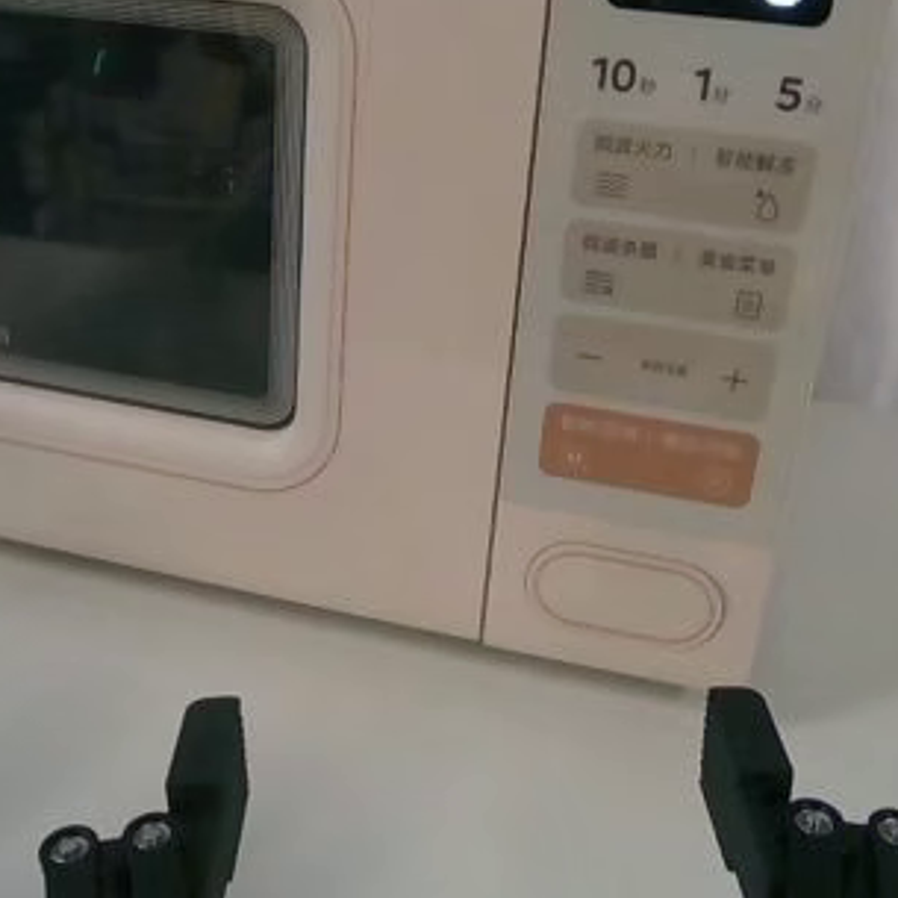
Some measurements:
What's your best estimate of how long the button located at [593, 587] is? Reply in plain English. The object referred to as the button located at [593, 587] is roughly 2.2 in long.
